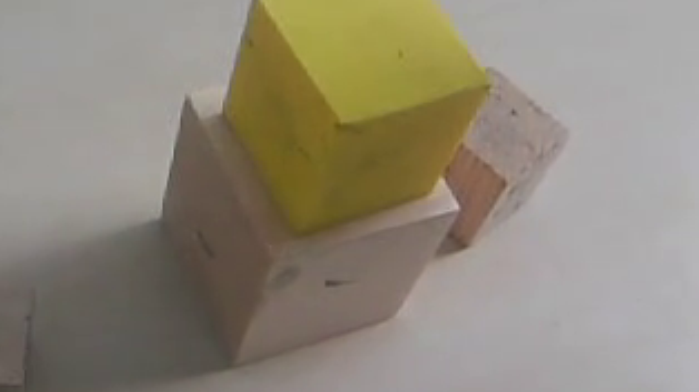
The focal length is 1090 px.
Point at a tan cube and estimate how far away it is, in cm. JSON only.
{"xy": [283, 290], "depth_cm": 39.9}
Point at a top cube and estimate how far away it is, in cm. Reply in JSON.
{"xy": [357, 90], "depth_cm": 33.8}
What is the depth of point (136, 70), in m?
0.52
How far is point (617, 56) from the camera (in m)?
0.59
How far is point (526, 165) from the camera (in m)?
0.47
